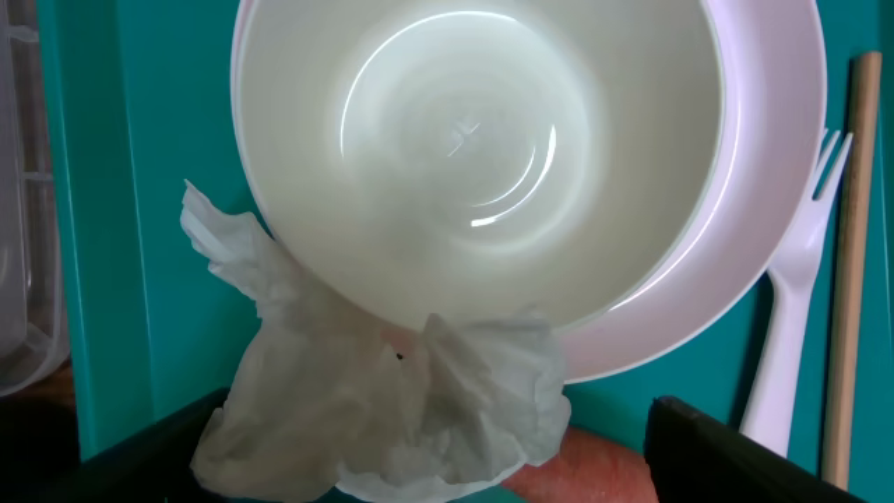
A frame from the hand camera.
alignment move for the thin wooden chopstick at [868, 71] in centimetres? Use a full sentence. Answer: Before approaching the thin wooden chopstick at [868, 71], the arm must first move 15.2 cm to the right and 5.9 cm up.
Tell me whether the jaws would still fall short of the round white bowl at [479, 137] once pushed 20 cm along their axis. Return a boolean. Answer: False
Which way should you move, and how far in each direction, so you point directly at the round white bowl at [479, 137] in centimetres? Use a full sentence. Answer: Centering the claw on the round white bowl at [479, 137] means moving it 1.2 cm to the right and 3.9 cm up.
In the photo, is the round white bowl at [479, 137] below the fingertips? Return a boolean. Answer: False.
